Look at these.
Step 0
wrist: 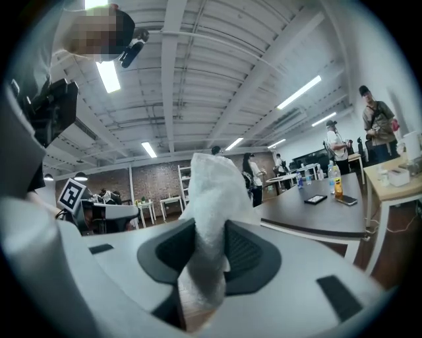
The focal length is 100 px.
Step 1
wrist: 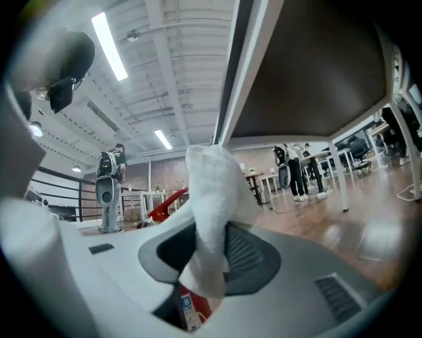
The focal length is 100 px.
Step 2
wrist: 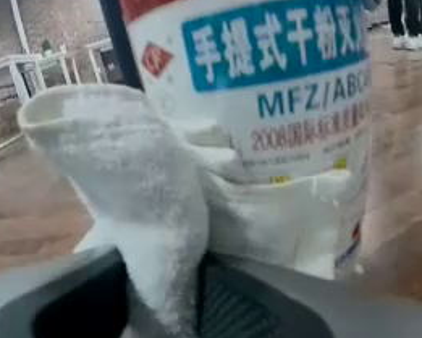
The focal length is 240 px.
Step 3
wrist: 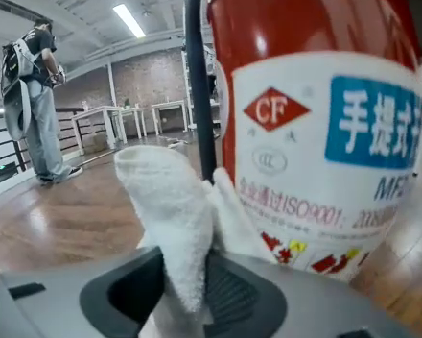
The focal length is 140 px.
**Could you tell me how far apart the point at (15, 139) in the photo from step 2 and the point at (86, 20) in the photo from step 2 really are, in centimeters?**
288

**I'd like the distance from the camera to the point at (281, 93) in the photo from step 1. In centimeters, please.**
22

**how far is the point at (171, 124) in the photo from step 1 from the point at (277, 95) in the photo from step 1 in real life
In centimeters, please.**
373

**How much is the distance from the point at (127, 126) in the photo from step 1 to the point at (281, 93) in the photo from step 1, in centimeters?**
403

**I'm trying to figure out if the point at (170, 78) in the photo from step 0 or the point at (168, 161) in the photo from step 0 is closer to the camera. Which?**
point at (170, 78) in the photo from step 0

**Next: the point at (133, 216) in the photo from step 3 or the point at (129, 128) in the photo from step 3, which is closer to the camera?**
point at (133, 216) in the photo from step 3

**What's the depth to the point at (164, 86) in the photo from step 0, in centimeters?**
126

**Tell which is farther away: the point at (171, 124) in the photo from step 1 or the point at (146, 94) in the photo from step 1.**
point at (171, 124) in the photo from step 1

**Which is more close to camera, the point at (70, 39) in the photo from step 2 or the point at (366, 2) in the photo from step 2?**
point at (366, 2) in the photo from step 2

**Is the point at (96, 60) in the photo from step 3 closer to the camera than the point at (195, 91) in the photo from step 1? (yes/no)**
No

